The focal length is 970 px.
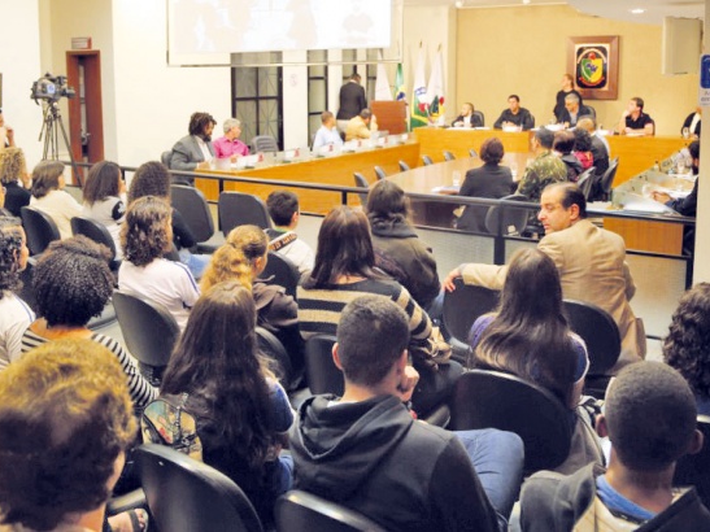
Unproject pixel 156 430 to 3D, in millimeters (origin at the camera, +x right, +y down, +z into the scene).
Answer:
(-487, 403, 2349)

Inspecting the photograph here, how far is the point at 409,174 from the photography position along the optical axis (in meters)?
10.2

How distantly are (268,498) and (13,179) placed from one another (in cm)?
465

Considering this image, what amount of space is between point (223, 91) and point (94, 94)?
5.90ft

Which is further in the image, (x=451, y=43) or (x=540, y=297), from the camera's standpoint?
(x=451, y=43)

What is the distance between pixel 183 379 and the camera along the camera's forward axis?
2.42 m

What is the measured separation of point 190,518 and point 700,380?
1470 millimetres

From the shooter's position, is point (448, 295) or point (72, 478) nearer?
point (72, 478)

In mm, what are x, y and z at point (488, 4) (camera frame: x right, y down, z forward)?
(2338, -4582, 17021)

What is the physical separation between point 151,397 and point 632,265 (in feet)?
10.7

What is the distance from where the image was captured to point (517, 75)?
17830mm

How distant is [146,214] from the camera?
3.97 m

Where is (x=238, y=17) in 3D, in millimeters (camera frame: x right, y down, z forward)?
(-1013, -2155, 8332)

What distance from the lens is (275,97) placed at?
14424 millimetres

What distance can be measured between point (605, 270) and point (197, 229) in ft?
11.2

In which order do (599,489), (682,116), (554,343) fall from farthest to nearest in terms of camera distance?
(682,116), (554,343), (599,489)

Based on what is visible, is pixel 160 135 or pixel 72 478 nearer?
pixel 72 478

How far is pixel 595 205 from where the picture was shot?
707 centimetres

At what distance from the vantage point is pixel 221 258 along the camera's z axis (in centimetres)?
351

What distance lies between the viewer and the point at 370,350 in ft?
7.21

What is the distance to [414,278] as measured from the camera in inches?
169

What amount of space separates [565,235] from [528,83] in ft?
46.3

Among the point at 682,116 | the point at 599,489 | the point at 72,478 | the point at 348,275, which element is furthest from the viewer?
the point at 682,116
